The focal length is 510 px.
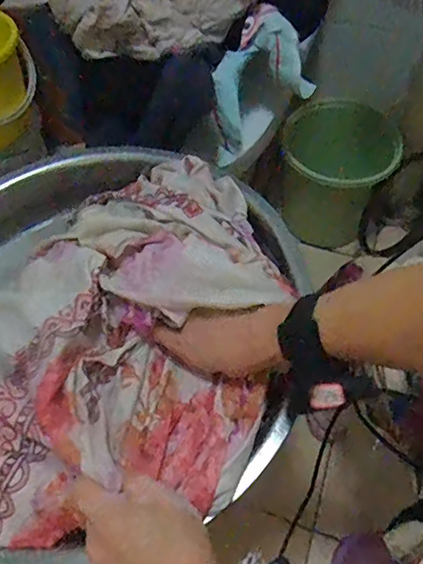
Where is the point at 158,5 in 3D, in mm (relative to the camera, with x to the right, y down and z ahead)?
(-80, -415, 731)

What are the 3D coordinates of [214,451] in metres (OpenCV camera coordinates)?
(0.003, 0.143, 0.447)

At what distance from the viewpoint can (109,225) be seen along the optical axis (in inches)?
20.60

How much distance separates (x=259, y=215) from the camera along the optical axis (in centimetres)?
60.6

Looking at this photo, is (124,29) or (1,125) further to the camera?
(1,125)

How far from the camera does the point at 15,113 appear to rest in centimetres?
115.8

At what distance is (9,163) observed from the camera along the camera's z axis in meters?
1.243

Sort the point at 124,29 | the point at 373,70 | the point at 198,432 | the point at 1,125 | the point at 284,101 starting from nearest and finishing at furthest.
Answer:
the point at 198,432 < the point at 124,29 < the point at 284,101 < the point at 373,70 < the point at 1,125

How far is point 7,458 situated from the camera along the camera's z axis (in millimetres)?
441

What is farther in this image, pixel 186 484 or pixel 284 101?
pixel 284 101

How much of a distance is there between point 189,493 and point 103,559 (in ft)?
0.264

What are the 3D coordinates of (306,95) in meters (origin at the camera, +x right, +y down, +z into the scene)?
(0.179, -0.350, 0.925)

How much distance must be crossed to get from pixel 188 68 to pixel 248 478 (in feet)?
2.007

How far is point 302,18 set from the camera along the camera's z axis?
3.307 feet

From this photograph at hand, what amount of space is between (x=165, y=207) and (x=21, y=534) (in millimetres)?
322

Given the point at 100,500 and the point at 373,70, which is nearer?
the point at 100,500

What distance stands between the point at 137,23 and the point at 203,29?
0.110m

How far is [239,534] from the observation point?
3.266ft

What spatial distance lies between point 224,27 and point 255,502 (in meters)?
0.860

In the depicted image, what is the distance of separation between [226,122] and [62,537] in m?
0.630

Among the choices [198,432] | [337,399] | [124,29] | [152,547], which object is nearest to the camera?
[152,547]

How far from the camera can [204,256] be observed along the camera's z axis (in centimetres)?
48.8

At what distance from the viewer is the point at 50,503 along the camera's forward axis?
438 mm
